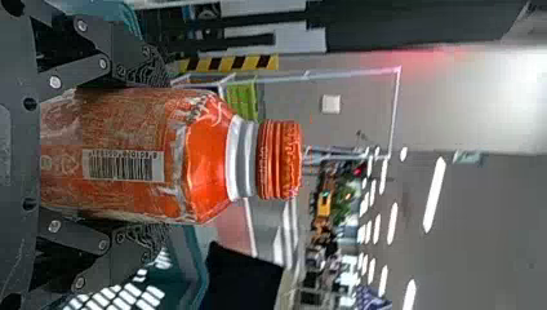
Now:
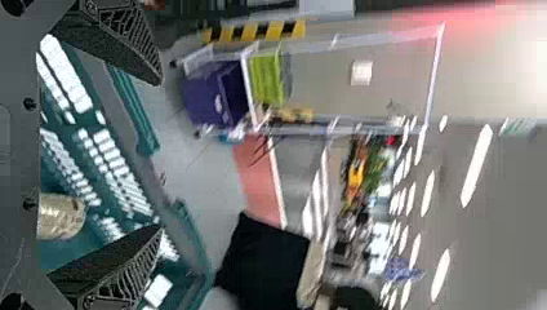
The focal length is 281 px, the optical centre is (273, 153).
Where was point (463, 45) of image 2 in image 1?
[419, 84]
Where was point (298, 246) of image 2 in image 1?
[270, 273]
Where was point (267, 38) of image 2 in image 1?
[243, 69]
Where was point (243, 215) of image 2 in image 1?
[214, 243]
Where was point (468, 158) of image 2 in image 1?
[427, 187]
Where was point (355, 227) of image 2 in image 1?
[324, 261]
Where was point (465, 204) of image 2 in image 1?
[426, 233]
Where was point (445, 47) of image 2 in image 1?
[404, 84]
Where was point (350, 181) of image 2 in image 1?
[318, 211]
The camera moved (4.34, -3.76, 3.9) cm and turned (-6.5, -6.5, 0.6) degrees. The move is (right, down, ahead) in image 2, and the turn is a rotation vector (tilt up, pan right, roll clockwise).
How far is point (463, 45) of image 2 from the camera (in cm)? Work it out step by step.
In image 1: (419, 84)
Lens distortion: small
With the camera's turn undone = (419, 84) rotated by (6.5, 6.5, -0.6) degrees = (468, 41)
Disparity in x = 468 − 463 = 5 px, too small to triangulate
Estimated depth ≈ 162.3 cm
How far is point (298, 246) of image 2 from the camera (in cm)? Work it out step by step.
In image 1: (270, 273)
Lens distortion: small
With the camera's turn undone = (270, 273) rotated by (6.5, 6.5, -0.6) degrees = (303, 237)
Disparity in y = 237 − 246 = -9 px, too small to triangulate
Estimated depth ≈ 238.2 cm
